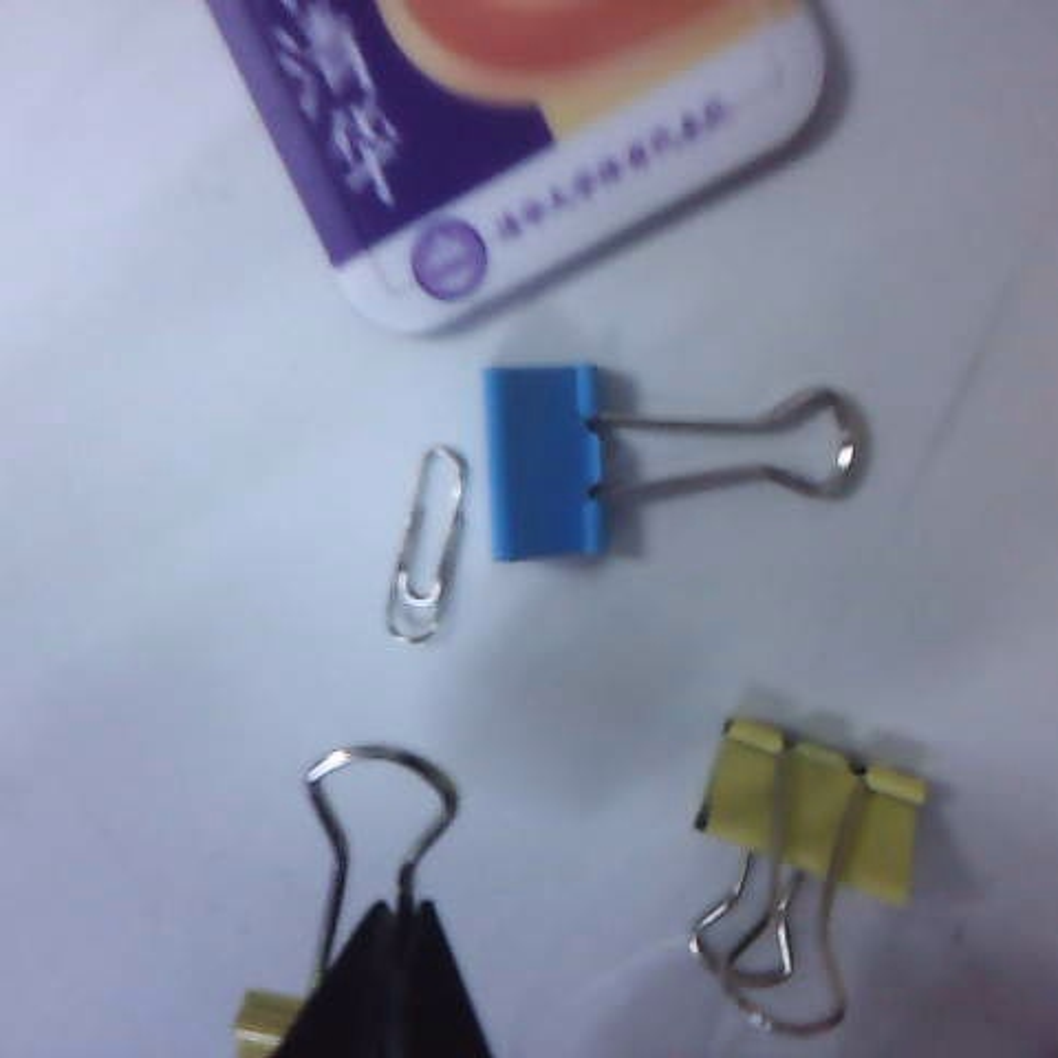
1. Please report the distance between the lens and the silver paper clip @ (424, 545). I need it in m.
0.144
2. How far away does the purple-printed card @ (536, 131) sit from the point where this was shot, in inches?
5.2
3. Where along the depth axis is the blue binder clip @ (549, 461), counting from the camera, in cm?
13.2
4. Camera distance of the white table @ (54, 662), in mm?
158
